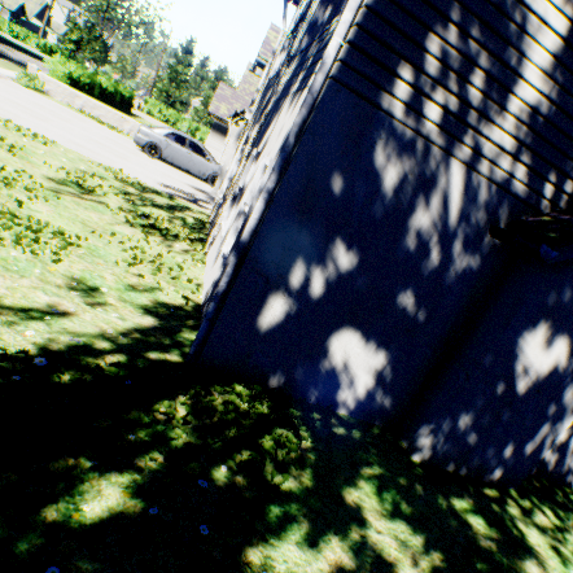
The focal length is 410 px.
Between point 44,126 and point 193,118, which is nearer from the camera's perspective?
point 44,126

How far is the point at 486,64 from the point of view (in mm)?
4404

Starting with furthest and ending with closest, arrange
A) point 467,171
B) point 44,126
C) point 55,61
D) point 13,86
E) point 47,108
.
point 55,61, point 13,86, point 47,108, point 44,126, point 467,171

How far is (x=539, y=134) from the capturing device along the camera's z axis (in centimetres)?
474

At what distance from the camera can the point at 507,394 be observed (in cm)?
524

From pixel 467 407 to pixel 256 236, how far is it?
137 inches

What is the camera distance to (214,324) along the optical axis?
5010 millimetres

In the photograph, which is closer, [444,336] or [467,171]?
[467,171]

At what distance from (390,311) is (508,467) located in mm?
3057

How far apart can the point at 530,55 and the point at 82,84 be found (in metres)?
27.5

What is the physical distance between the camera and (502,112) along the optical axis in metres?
4.59

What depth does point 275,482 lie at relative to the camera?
372 centimetres

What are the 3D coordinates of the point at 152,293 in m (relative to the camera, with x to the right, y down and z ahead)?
(-2.03, 0.13, 6.47)

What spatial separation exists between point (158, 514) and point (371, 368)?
332 cm

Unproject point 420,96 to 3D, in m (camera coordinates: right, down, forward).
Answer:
(1.41, -1.96, 4.42)

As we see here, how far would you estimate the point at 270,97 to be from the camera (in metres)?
9.74

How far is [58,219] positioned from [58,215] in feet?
0.71

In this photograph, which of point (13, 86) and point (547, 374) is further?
point (13, 86)

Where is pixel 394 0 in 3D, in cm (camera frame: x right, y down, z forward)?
(104, -269, 410)

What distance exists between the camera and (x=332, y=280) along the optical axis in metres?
4.98

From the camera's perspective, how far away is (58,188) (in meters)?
9.14

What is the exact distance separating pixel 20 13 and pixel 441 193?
91.1m

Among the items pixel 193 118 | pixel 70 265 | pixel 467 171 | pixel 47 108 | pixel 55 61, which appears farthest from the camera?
pixel 193 118
